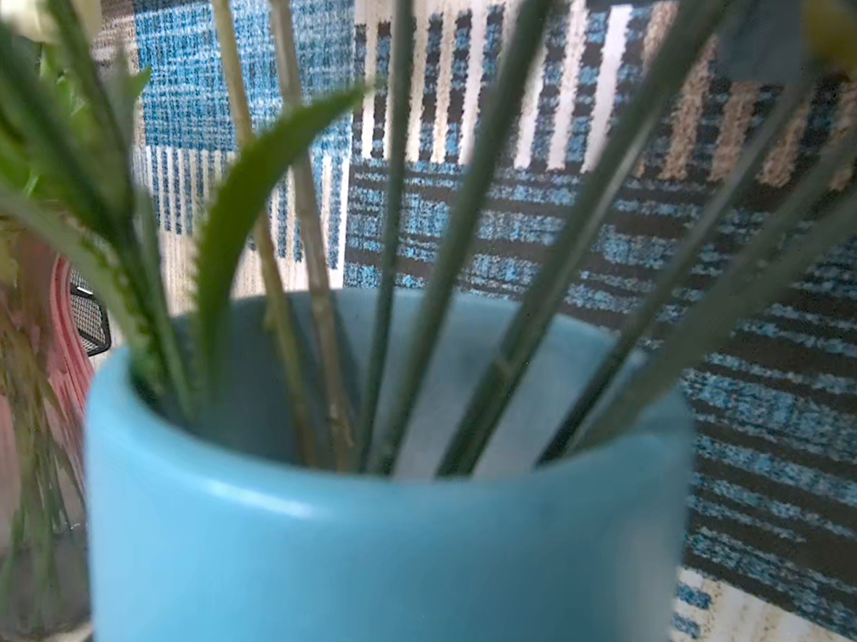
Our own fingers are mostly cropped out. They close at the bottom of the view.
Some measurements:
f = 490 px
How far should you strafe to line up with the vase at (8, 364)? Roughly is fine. Left by 0.17 meters
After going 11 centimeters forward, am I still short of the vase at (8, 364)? Yes
